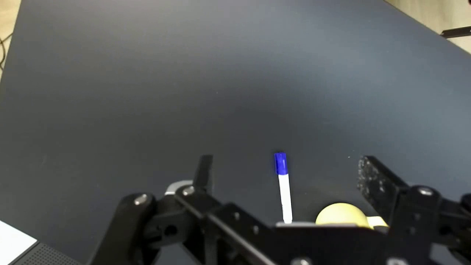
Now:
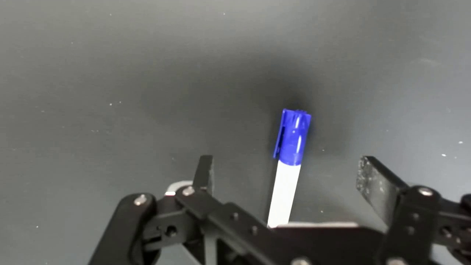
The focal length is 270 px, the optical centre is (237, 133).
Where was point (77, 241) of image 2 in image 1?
hidden
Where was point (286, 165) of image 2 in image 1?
[281, 176]
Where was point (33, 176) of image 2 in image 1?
hidden
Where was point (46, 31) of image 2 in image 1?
[176, 144]
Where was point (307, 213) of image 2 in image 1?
[299, 196]
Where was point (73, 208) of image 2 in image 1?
hidden
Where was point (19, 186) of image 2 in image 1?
hidden
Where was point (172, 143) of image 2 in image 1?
[232, 177]
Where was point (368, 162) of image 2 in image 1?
on the gripper
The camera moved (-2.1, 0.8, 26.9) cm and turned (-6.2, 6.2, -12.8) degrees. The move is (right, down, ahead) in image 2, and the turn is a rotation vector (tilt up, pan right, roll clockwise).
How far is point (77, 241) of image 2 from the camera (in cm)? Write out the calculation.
Same point in image 1: hidden, so can't triangulate
Depth by eye ≈ 24.9 cm
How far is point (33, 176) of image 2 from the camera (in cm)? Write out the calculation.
Same point in image 1: hidden, so can't triangulate
Depth by eye ≈ 22.6 cm
